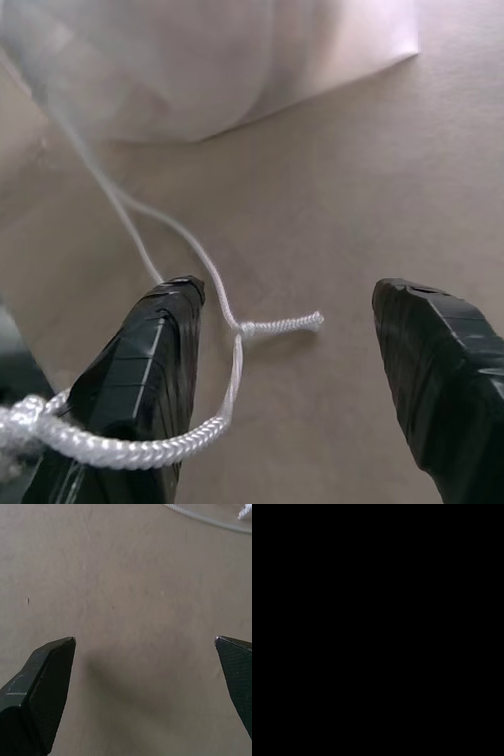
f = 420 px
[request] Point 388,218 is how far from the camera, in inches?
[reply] About 6.1 inches.
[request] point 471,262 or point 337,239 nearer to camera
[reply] Point 471,262.
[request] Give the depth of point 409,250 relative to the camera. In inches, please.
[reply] About 5.8 inches.
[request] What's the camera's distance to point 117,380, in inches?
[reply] About 2.4 inches.
